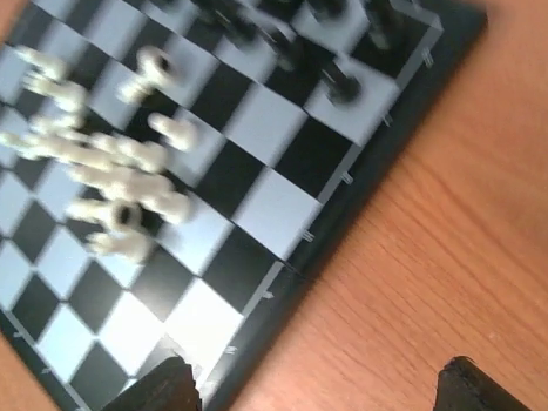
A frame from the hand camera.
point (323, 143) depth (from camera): 21cm
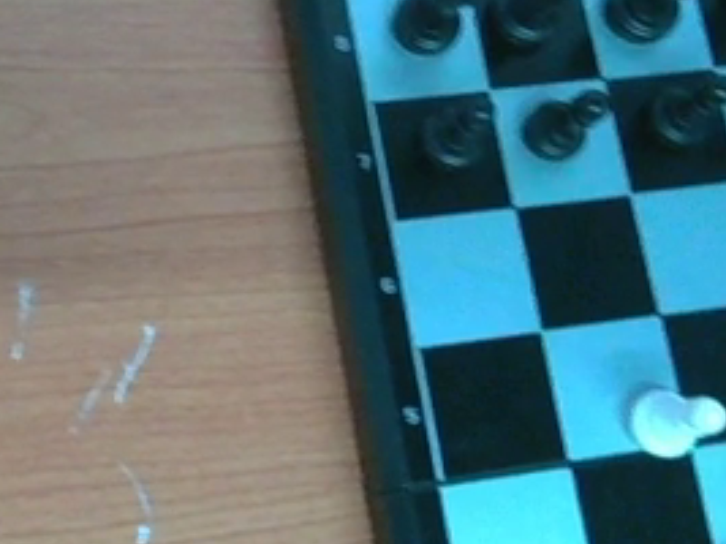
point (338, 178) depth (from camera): 27cm
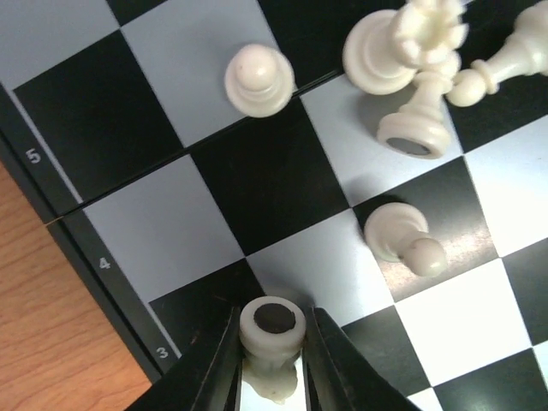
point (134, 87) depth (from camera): 8cm
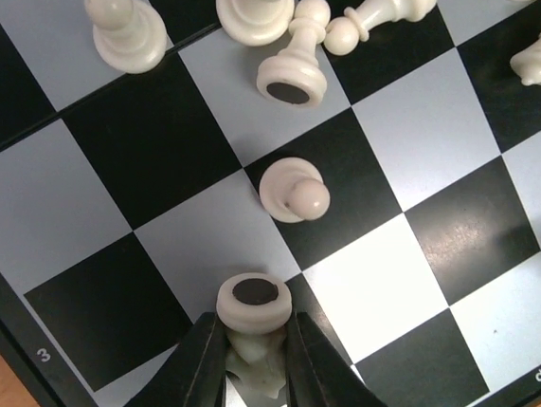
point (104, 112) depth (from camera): 9cm
